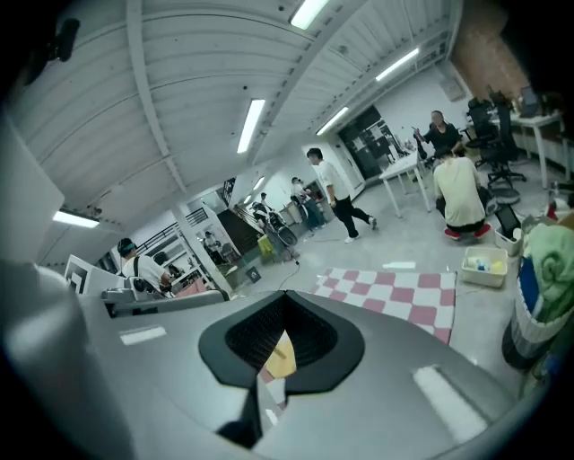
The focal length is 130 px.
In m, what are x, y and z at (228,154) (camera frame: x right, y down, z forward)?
(-1.401, -1.700, 2.836)

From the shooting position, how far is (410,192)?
2.33m

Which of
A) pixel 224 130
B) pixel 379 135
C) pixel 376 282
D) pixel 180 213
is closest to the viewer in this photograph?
pixel 376 282

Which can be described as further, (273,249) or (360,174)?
(360,174)

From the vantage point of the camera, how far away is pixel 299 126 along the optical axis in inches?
130.34

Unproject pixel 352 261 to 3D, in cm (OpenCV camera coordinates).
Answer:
(91.4, 50.7, 179.1)

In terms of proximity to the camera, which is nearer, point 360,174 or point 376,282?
point 376,282

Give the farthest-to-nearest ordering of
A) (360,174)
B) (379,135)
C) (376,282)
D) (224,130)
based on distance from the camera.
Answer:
(360,174)
(379,135)
(224,130)
(376,282)

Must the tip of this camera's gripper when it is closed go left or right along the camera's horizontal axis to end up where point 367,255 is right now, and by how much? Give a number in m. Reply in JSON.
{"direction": "right", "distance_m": 1.099}

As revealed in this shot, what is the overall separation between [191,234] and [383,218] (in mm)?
4185

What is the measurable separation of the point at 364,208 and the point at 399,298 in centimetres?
336.0

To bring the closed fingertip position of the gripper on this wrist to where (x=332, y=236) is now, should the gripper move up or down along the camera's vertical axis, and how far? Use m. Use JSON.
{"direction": "down", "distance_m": 0.184}

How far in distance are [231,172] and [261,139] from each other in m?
1.30

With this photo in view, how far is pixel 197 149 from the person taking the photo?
6.772ft

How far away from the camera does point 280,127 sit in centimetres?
292.3

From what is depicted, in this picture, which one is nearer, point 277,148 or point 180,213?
point 180,213

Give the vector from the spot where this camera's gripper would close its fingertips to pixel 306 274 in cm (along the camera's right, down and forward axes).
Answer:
(31.9, 75.6, 208.5)

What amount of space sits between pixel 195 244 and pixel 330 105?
5068 millimetres

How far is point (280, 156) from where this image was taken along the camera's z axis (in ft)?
14.29

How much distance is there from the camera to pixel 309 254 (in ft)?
9.10

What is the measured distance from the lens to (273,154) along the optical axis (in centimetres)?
420.6

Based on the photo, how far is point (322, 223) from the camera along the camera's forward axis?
3.92 meters

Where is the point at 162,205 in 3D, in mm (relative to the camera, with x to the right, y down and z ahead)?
(-3035, -507, 2592)

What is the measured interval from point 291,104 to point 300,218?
11.675 ft

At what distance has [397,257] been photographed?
4.235 ft

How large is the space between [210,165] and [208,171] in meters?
0.22

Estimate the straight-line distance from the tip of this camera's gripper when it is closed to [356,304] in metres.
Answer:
0.52
